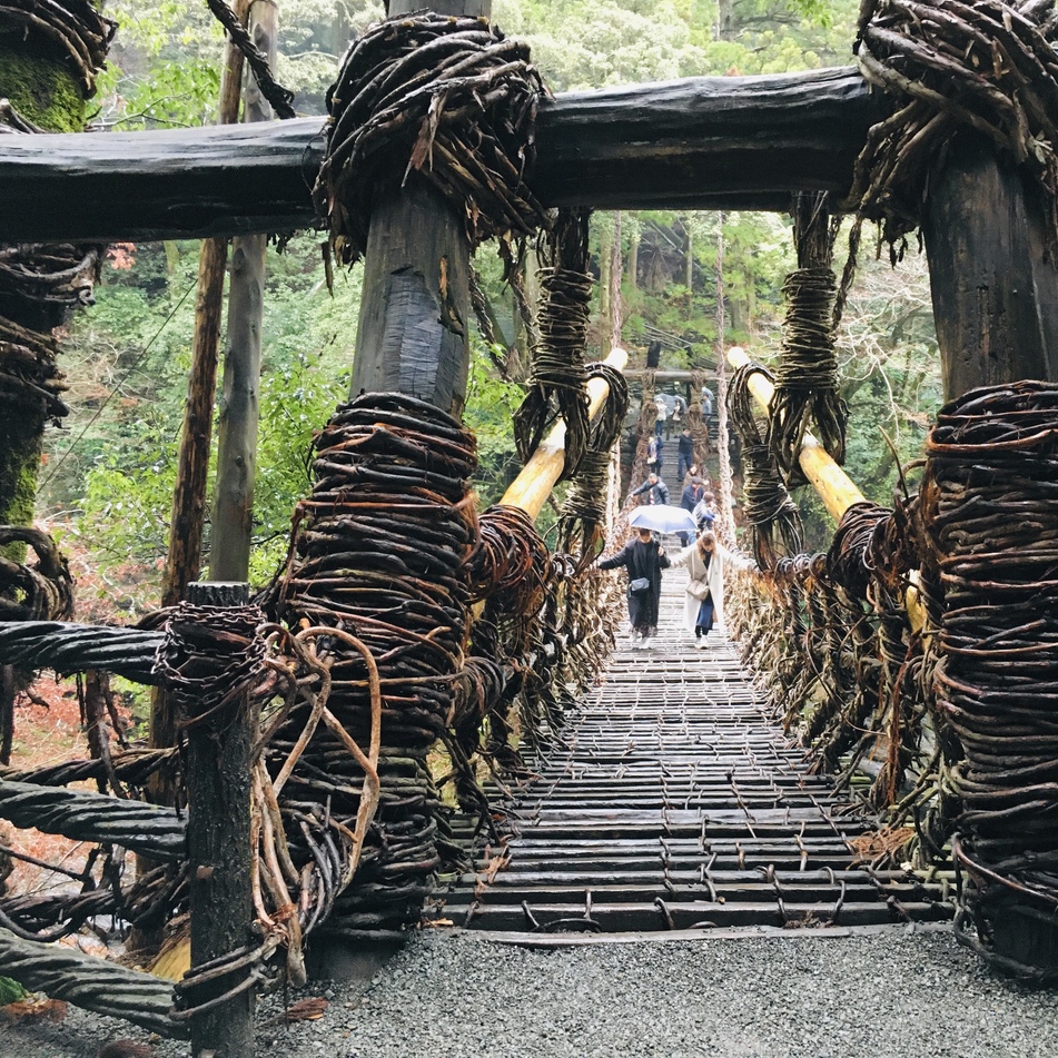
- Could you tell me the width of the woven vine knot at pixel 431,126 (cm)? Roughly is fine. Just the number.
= 81
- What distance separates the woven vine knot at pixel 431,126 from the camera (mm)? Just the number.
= 3605
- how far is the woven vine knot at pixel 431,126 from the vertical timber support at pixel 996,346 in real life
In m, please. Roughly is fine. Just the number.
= 1.95
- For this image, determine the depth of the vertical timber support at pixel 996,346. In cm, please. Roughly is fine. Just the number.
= 352
